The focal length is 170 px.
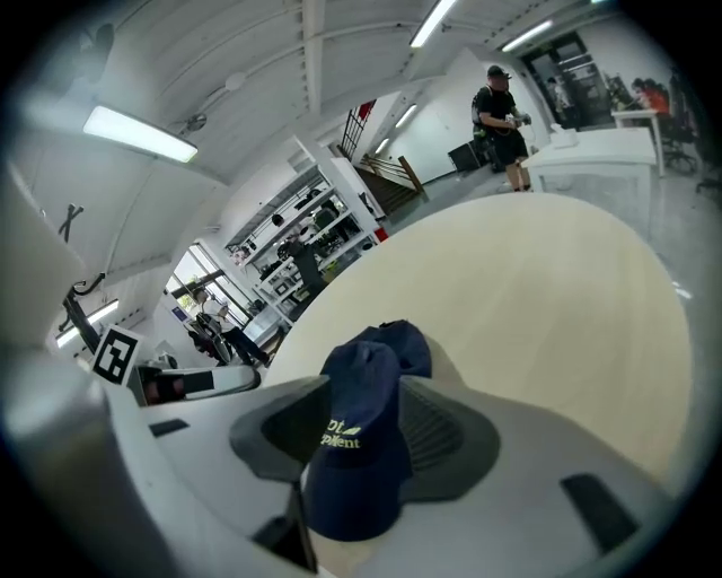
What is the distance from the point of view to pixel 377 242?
8.256 feet

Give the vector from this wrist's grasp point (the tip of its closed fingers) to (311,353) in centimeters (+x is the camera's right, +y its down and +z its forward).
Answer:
(-12.3, 11.0, 31.0)

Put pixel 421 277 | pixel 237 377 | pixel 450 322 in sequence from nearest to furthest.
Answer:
pixel 237 377 → pixel 450 322 → pixel 421 277

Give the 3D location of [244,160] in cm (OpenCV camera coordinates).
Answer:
(-196.3, -215.9, 208.6)

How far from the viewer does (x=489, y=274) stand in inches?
9.80

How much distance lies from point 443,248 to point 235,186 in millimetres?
3432

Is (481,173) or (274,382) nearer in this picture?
(274,382)

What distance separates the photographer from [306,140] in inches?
86.31

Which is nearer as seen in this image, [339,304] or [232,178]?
[339,304]

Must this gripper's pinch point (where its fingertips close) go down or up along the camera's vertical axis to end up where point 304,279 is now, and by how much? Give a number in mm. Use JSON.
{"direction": "up", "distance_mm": 201}

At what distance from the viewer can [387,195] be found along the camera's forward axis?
4707 millimetres

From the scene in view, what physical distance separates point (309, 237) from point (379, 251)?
2.009m

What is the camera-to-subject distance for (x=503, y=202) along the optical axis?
0.386 meters

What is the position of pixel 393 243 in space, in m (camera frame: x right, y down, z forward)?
(0.133, -0.206, 0.719)

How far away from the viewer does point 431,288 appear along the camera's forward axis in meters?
0.327

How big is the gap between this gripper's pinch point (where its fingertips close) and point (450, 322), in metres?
0.188

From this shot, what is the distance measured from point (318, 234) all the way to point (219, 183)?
6.007 feet

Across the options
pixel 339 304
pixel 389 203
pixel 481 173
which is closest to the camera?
pixel 339 304

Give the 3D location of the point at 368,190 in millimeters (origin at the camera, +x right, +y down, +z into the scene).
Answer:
(159, -2742, 4258)

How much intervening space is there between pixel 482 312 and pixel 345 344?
0.216 meters

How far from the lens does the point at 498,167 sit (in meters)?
2.697

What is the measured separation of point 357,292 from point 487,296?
1.243 ft

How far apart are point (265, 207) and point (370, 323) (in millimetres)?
2564

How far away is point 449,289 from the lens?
28.9 centimetres

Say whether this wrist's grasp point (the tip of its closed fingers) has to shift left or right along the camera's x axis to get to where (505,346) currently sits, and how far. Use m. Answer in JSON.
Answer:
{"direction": "right", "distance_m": 0.168}

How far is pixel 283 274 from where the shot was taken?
103.18 inches

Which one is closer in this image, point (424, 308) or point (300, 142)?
point (424, 308)
